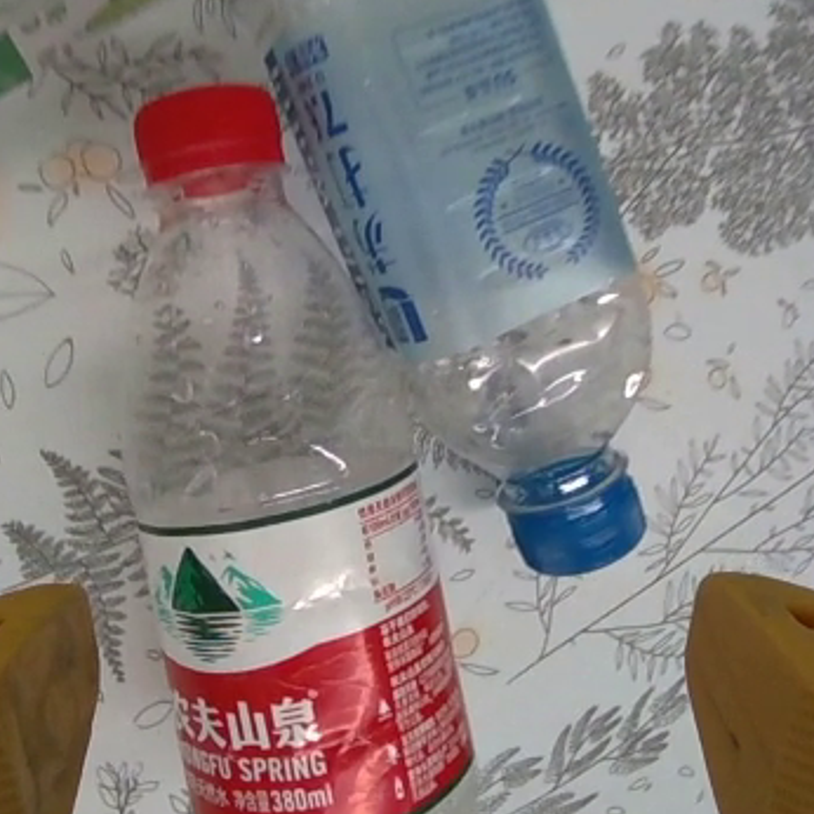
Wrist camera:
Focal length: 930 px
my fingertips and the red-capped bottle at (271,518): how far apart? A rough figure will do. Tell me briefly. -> Something like 9 centimeters.
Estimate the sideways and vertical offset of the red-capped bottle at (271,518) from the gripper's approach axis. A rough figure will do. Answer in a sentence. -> Move 2 centimeters left and 4 centimeters down.
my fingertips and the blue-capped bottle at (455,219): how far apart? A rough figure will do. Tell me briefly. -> Something like 11 centimeters.
